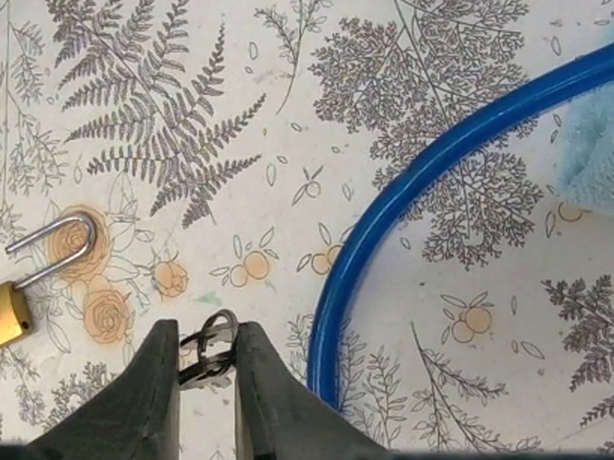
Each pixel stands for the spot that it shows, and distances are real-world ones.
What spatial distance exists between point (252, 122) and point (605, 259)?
0.504ft

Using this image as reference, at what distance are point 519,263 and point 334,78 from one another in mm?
109

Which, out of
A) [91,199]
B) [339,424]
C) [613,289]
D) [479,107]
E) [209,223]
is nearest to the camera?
[339,424]

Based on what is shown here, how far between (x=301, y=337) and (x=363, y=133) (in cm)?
9.1

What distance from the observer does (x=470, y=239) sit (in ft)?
0.878

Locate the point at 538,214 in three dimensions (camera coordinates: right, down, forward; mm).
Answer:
(86, -6, 262)

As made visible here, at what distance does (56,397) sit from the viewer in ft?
1.025

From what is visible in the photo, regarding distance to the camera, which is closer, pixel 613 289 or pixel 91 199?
pixel 613 289

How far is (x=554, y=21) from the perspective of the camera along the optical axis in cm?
27.0

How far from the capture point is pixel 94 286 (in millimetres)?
314

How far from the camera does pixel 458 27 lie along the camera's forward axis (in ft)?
0.918

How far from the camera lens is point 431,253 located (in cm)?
27.1

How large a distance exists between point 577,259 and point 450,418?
76 millimetres

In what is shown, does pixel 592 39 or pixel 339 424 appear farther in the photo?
pixel 592 39

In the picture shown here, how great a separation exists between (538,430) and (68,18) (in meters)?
0.297

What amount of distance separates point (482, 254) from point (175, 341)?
171mm

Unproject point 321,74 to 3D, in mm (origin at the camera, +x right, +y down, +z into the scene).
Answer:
(5, -68, 294)

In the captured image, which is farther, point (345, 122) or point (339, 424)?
point (345, 122)

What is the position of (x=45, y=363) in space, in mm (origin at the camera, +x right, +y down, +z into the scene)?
(-134, 68, 317)

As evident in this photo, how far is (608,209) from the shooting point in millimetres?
244

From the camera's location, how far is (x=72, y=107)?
0.331 meters

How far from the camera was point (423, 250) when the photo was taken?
0.893ft

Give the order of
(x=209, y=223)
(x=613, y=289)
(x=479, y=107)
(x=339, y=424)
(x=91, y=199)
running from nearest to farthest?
(x=339, y=424) → (x=613, y=289) → (x=479, y=107) → (x=209, y=223) → (x=91, y=199)
